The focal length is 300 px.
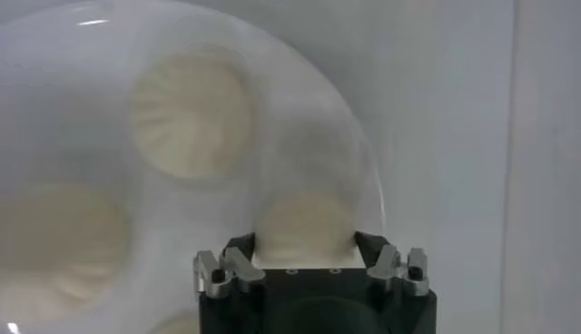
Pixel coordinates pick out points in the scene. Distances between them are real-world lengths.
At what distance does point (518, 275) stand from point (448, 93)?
8.59 inches

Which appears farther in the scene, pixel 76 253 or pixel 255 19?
pixel 255 19

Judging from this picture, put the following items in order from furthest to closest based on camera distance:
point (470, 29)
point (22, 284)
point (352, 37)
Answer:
point (470, 29) > point (352, 37) > point (22, 284)

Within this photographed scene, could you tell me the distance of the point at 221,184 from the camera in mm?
223

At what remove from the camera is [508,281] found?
0.331m

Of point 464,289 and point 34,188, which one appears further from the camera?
point 464,289

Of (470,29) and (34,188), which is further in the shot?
(470,29)

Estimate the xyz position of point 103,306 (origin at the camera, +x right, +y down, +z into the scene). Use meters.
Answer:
(-0.126, 0.089, 0.196)

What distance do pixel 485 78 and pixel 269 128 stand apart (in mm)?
247

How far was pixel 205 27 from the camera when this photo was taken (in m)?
0.203

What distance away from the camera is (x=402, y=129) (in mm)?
280

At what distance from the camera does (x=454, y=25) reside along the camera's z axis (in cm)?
29.8

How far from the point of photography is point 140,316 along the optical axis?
203 mm

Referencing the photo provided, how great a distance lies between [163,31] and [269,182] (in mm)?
127

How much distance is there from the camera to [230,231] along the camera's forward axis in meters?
0.244

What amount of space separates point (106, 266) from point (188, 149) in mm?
94

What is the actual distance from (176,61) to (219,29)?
0.121ft

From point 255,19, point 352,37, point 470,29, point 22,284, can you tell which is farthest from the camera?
point 470,29

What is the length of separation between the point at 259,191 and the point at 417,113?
0.555ft

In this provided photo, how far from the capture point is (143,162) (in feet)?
0.667

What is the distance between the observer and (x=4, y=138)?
173mm

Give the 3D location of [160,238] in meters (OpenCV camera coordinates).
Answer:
(-0.093, 0.046, 0.209)

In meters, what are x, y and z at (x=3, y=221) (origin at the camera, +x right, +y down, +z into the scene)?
(-0.172, 0.029, 0.176)
